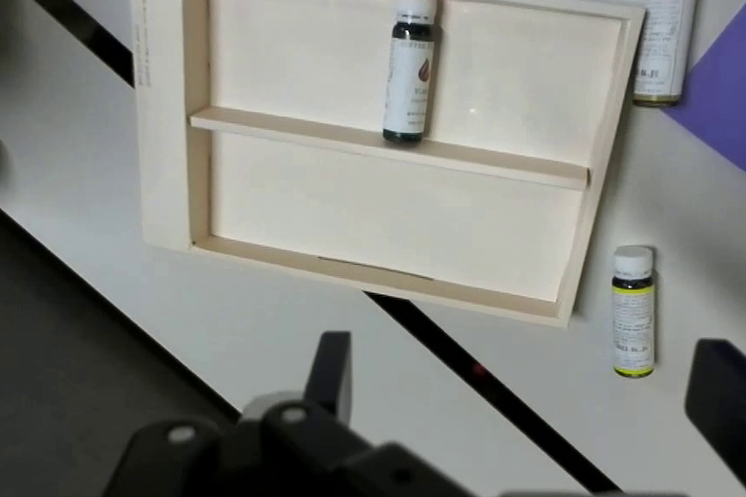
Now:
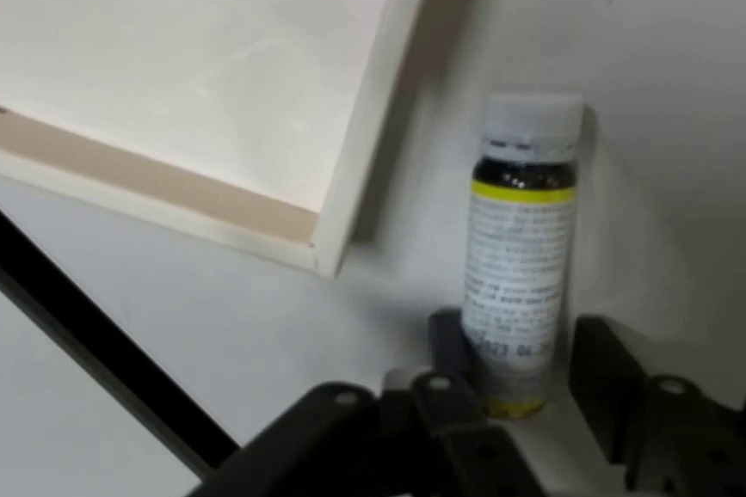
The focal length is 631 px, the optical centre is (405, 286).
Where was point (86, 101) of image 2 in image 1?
[461, 271]
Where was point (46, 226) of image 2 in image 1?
[444, 319]
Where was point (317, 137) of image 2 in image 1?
[552, 272]
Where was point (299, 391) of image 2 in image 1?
[553, 375]
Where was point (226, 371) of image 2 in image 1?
[520, 370]
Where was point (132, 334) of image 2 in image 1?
[479, 358]
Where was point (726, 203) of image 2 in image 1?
[732, 275]
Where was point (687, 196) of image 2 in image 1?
[714, 274]
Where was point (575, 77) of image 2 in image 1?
[655, 236]
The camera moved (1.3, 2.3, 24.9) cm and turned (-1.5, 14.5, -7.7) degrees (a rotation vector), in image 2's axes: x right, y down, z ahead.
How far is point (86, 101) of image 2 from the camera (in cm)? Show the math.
Match in image 1: (461, 271)
Lens distortion: small
With the camera's turn undone = (461, 271) rotated by (1.5, -14.5, 7.7) degrees = (303, 251)
Disparity in x = 303 − 86 = 217 px
Pixels from centre = 303 − 405 = -102 px
Depth = (focal length × move right − pixels from centre × move ahead) / disparity = (631 × 1.3 − (-102) × 24.9) / 217 = (820.3 − (-2539.8)) / 217 = 3360.1 / 217 = 15.5 cm
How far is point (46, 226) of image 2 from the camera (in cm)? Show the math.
Match in image 1: (444, 319)
Lens distortion: small
With the camera's turn undone = (444, 319) rotated by (1.5, -14.5, 7.7) degrees = (280, 297)
Disparity in x = 280 − 46 = 234 px
Pixels from centre = 280 − 405 = -125 px
Depth = (focal length × move right − pixels from centre × move ahead) / disparity = (631 × 1.3 − (-125) × 24.9) / 234 = (820.3 − (-3112.5)) / 234 = 3932.8 / 234 = 16.8 cm
